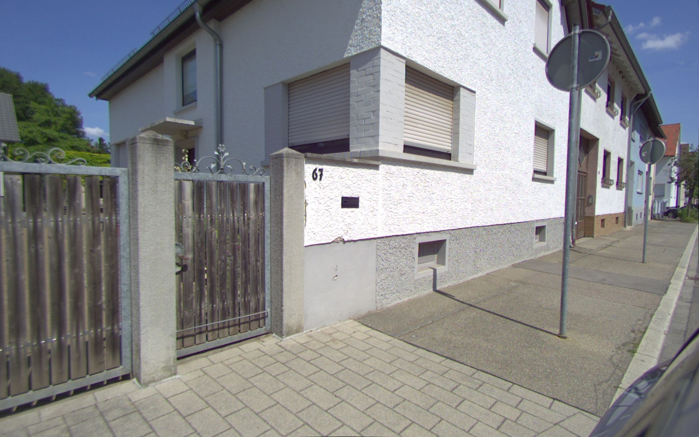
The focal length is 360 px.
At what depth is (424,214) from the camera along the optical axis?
5.28m

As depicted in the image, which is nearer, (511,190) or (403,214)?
(403,214)

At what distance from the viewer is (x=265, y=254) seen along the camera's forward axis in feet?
11.9

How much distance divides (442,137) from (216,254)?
405 centimetres

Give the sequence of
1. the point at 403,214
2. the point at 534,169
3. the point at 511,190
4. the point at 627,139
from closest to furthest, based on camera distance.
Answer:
the point at 403,214 → the point at 511,190 → the point at 534,169 → the point at 627,139

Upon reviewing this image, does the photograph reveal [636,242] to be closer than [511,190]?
No

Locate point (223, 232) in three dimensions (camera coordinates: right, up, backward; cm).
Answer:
(-111, -16, -330)

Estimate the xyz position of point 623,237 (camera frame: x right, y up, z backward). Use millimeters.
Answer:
(10954, -870, -14197)

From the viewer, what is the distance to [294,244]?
357cm

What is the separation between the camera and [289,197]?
11.5ft

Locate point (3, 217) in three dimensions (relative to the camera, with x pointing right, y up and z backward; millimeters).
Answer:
(-2161, -20, -2288)

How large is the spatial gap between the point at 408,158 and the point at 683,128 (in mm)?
50209

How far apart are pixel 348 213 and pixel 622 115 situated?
19675 millimetres

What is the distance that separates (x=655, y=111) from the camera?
2172 cm

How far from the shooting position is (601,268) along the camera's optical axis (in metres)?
7.79

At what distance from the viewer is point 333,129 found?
5294 mm

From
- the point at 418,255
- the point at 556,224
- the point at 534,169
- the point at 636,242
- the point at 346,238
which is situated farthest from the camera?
the point at 636,242

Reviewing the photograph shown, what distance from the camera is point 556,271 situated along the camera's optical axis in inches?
288

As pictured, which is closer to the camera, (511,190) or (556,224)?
(511,190)

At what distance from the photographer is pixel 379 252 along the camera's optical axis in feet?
15.1

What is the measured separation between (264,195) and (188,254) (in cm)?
89

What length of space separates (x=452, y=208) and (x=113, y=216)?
15.4 ft

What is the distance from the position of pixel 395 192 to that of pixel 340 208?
1.04 m
